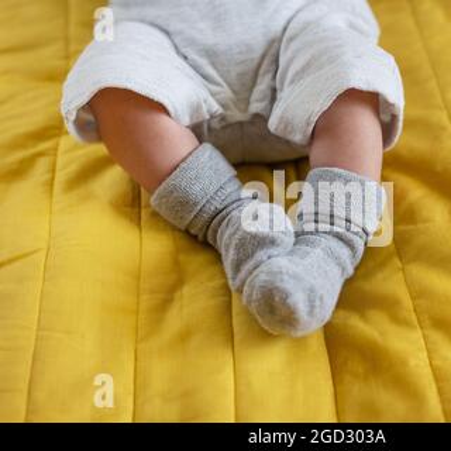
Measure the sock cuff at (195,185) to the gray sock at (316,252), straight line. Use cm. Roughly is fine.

9 cm

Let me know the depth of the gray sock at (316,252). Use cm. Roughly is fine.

68 cm

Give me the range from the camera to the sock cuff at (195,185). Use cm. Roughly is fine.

71 cm

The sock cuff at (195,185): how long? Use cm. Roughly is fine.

5 cm

